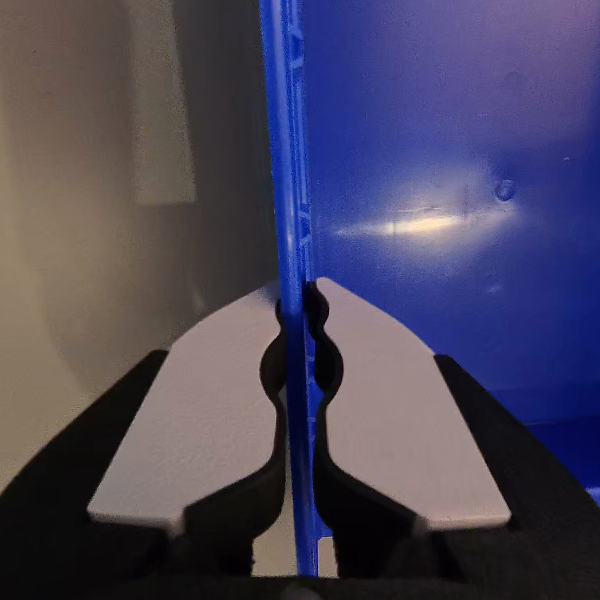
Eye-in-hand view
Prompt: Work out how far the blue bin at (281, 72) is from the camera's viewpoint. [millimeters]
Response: 98 mm.

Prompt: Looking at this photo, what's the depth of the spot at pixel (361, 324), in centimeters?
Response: The spot at pixel (361, 324) sits about 10.5 cm away.

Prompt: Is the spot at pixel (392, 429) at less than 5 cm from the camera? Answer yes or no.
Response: no

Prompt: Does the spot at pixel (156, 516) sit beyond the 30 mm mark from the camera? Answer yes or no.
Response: yes

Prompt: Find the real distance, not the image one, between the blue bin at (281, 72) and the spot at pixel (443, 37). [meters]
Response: Looks like 0.118 m.

